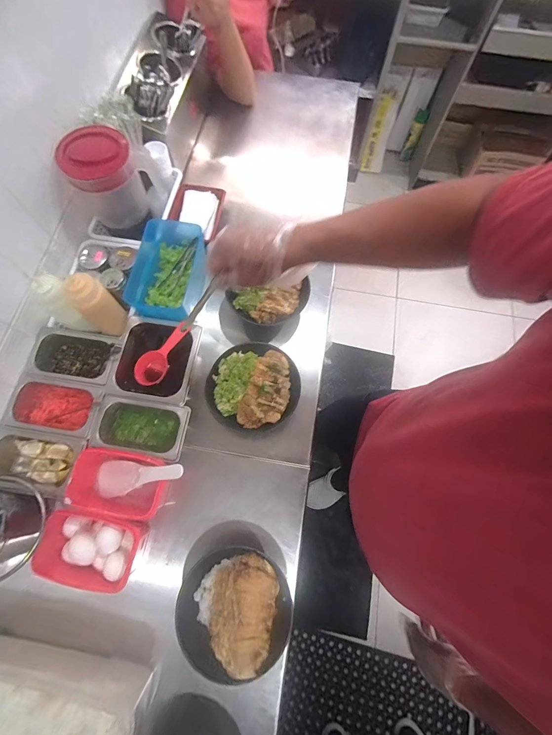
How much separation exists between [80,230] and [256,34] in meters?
0.87

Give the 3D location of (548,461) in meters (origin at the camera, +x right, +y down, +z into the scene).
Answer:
(0.164, 0.057, 0.189)

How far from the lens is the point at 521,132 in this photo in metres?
1.49

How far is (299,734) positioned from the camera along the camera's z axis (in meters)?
1.09

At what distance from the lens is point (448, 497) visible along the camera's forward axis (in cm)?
26.7

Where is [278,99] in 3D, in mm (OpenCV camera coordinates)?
(8, -822, 965)

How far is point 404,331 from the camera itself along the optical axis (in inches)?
60.66

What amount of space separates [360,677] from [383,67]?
2577mm

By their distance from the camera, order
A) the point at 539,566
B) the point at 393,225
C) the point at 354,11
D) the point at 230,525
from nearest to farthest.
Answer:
the point at 539,566
the point at 393,225
the point at 230,525
the point at 354,11

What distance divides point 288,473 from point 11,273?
2.113ft

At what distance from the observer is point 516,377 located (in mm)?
228

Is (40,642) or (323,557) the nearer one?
(40,642)

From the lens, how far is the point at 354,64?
4.666ft

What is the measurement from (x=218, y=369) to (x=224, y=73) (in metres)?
0.87

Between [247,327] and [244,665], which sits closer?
[244,665]

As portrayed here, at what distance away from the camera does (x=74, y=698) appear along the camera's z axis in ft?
1.40

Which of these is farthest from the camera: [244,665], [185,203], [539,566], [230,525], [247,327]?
[185,203]

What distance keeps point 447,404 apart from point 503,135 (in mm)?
1918

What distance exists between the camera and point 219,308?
71.5cm

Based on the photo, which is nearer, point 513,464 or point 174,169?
point 513,464

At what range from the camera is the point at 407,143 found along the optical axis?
72.95 inches

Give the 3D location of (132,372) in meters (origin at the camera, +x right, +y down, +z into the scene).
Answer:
(-0.294, 0.011, 0.644)

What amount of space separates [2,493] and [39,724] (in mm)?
330
